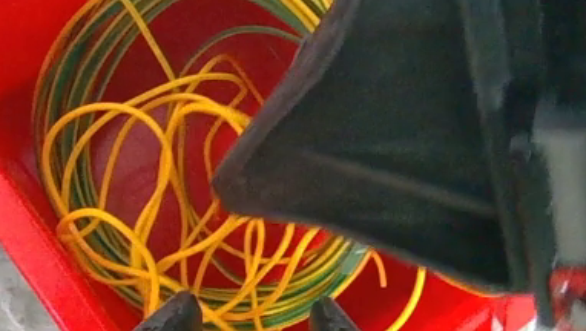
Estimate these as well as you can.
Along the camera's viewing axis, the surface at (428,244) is 12.7 centimetres out.
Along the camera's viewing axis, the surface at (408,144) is 11.8 centimetres out.
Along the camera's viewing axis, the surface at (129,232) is 19.6 centimetres out.
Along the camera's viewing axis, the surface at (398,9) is 10.1 centimetres out.
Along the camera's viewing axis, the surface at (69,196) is 20.3 centimetres out.
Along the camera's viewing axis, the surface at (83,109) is 19.3 centimetres out.
